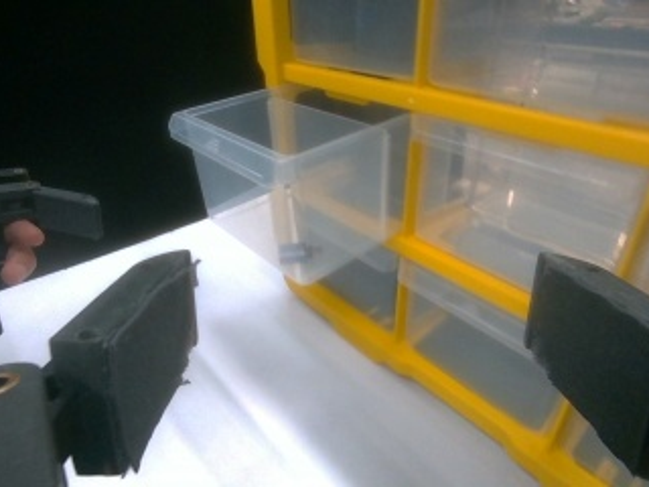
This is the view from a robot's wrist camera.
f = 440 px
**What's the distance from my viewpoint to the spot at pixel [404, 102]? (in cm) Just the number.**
24.9

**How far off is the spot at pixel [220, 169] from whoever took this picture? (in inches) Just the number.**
10.5

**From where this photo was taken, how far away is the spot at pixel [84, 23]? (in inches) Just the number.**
29.5

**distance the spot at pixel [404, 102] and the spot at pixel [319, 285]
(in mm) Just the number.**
203

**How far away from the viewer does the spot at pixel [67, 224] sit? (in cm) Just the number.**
26.1

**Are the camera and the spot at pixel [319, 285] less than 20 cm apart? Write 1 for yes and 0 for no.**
0

